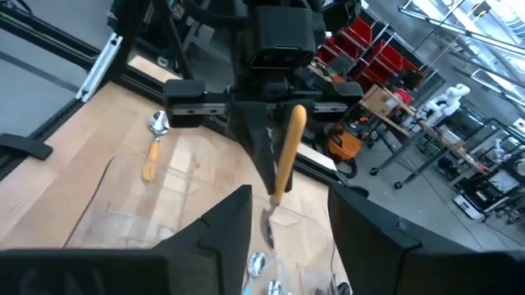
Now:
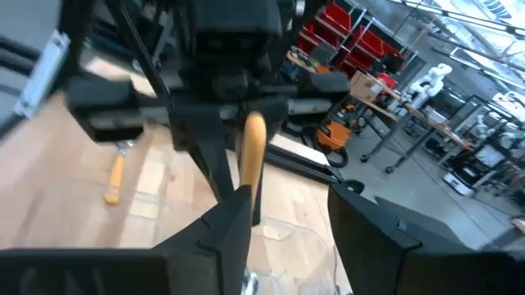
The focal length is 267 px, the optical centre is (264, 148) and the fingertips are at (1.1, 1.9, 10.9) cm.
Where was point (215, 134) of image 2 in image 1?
[262, 123]
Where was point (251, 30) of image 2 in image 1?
[294, 50]
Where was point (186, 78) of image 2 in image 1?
[242, 81]
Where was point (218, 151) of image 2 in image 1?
[262, 136]
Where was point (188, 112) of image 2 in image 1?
[243, 105]
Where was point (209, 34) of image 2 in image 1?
[265, 52]
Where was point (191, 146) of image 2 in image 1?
[241, 131]
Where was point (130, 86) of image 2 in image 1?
[203, 85]
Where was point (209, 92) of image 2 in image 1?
[258, 92]
